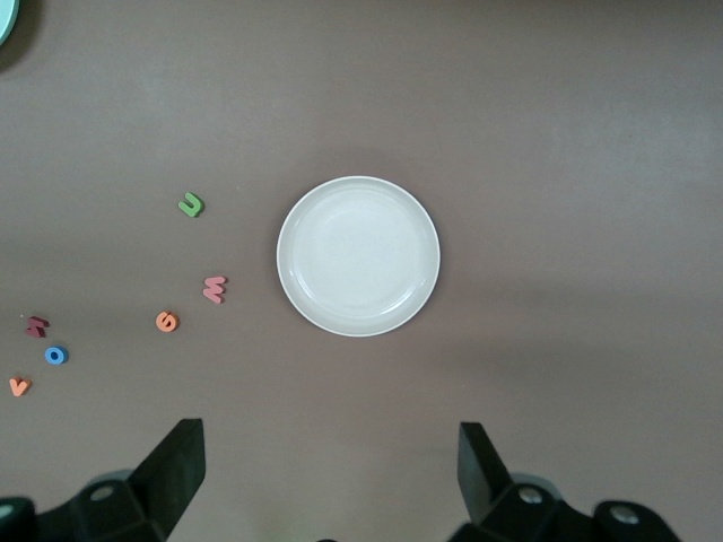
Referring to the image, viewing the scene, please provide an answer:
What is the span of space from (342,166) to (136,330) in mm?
349

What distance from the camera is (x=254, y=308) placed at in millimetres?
570

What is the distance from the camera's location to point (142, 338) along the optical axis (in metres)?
0.58

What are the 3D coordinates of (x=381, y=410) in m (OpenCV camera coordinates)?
(0.023, 0.188, 0.596)

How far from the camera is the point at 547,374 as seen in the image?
58.2 centimetres

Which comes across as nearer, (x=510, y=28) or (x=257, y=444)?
(x=510, y=28)

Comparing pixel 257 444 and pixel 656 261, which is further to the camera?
pixel 257 444

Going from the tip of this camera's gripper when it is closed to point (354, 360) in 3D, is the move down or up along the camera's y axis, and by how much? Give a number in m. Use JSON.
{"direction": "down", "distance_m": 0.057}

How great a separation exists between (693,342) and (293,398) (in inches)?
21.13

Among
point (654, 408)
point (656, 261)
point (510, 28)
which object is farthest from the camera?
point (654, 408)

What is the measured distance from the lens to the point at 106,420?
1.987ft

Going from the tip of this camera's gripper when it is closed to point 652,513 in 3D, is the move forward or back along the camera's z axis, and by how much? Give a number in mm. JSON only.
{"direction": "back", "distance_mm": 68}

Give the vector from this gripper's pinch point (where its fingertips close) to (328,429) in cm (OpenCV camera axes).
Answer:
(-3.9, 15.7, 43.9)

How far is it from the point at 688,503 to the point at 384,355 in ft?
1.59

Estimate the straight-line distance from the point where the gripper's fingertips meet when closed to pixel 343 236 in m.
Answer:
0.40

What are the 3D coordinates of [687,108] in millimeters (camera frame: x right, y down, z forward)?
(383, -195, 514)

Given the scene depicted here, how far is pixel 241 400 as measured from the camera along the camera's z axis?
59.7 centimetres

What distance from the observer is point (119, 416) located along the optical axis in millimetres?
604

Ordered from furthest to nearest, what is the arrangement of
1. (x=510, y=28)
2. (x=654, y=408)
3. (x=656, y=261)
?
1. (x=654, y=408)
2. (x=656, y=261)
3. (x=510, y=28)

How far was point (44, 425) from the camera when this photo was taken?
0.61 metres

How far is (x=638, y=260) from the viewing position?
1.806ft

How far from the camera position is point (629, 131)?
0.52 metres

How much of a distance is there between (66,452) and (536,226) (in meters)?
0.71

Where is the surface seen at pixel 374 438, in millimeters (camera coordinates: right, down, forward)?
(14, 230, 605)

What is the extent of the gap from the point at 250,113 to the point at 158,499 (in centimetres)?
48.4

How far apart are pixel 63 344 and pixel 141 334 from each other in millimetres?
109
